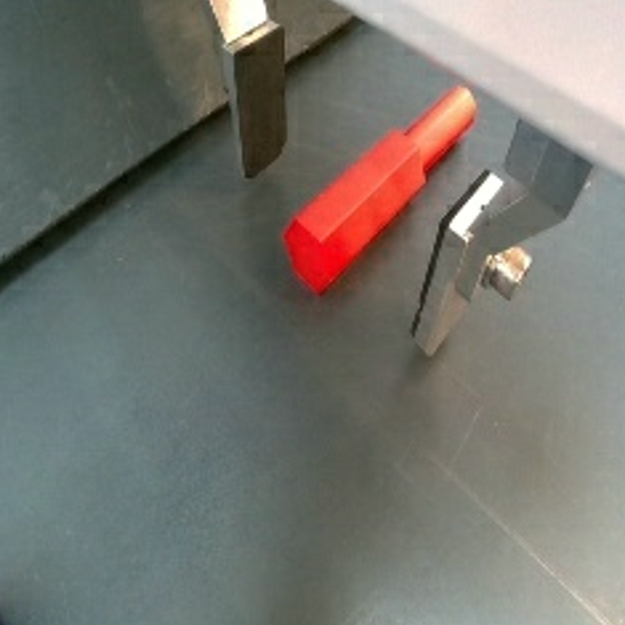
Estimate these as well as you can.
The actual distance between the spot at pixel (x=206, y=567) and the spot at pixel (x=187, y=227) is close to 0.095 m.
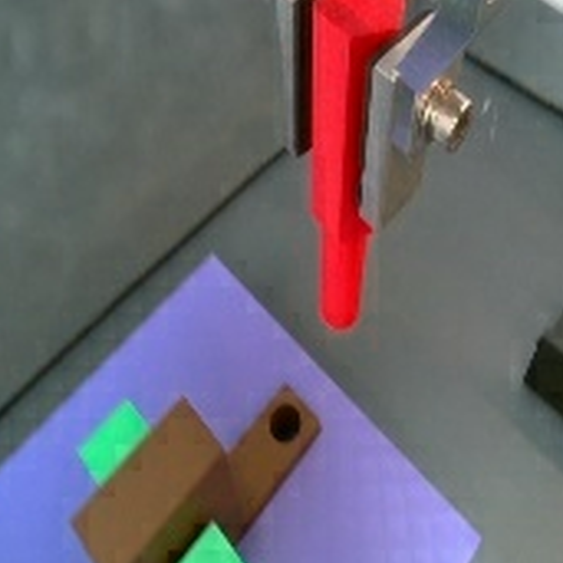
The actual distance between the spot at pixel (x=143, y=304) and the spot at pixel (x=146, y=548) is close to 0.244 m.
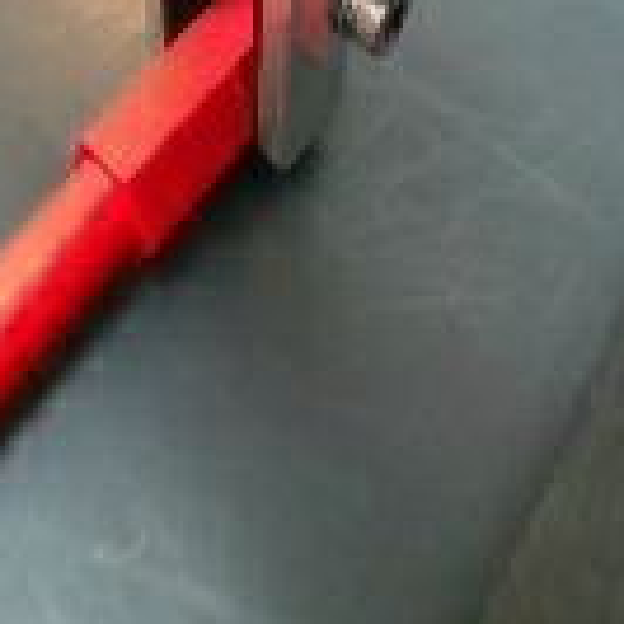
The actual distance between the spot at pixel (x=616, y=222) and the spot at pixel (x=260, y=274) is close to 0.071 m.
